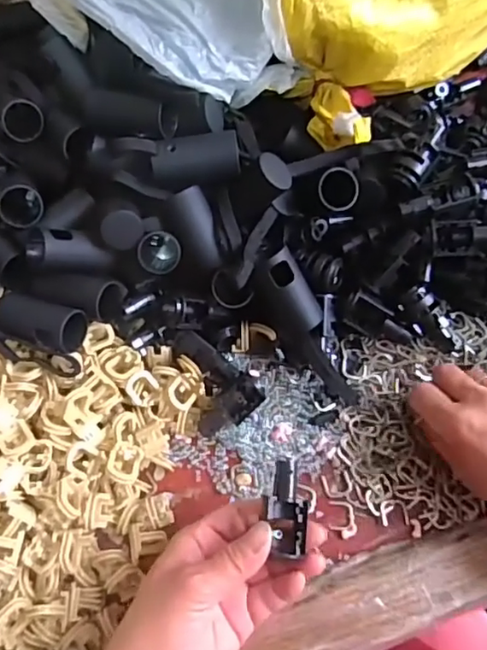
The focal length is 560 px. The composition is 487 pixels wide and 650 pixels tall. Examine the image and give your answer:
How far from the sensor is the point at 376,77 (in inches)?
16.40

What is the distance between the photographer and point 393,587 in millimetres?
369

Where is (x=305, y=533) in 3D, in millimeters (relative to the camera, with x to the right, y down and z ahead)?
(35, 118, 325)

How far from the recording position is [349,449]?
0.408m

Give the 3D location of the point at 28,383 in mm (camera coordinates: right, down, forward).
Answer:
(-147, 40, 373)

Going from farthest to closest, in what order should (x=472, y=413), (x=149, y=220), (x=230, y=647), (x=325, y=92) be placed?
(x=325, y=92) > (x=149, y=220) > (x=472, y=413) > (x=230, y=647)

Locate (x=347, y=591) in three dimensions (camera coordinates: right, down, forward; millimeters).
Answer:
(65, 169, 367)

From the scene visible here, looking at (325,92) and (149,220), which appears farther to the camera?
(325,92)

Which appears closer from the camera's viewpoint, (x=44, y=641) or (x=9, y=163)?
(x=44, y=641)

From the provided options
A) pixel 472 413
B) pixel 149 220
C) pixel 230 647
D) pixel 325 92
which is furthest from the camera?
pixel 325 92

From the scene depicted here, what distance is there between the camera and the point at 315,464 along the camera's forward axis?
40.7 centimetres

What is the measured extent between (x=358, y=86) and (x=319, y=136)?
5.1cm

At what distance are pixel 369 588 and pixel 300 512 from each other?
86mm

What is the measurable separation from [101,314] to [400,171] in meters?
0.237

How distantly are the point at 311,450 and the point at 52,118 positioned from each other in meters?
0.322

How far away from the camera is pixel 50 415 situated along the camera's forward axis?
374mm

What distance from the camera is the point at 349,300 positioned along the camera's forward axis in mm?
410

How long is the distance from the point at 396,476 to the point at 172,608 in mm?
187

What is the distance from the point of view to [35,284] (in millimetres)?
398

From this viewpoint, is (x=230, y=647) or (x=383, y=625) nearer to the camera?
(x=230, y=647)

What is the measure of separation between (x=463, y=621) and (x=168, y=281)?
1.114ft

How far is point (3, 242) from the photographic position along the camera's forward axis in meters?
0.394

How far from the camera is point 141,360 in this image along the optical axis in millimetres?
408
